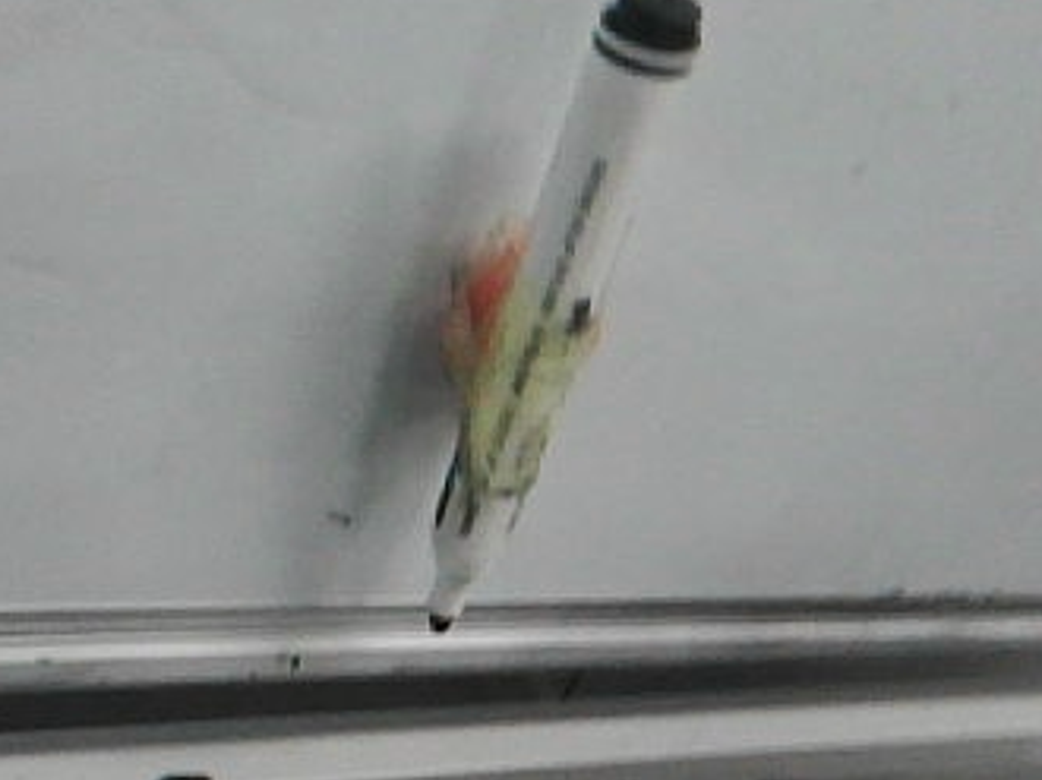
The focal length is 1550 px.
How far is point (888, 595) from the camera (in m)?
0.399
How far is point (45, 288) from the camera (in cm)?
24.8
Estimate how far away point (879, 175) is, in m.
0.289
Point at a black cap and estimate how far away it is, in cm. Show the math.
Position in the image: (655, 17)
Opposite edges: (604, 15), (699, 15)
Span in pixels = 699 - 604 = 95 px
True span ≈ 1.4 cm
Distance = focal length × true span / span in pixels = 1550 × 1.4 / 95 = 22.8 cm
